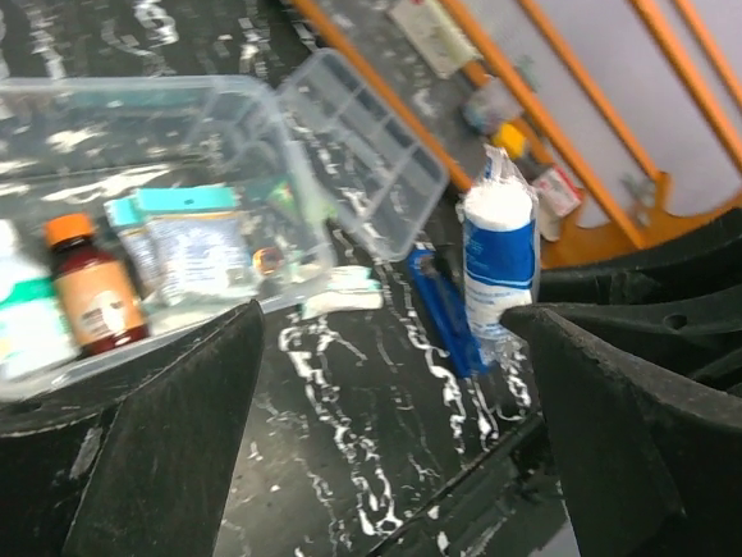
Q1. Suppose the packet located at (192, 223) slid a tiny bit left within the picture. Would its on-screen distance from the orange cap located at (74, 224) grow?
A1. No

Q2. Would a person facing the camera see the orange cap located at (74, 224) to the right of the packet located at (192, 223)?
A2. Yes

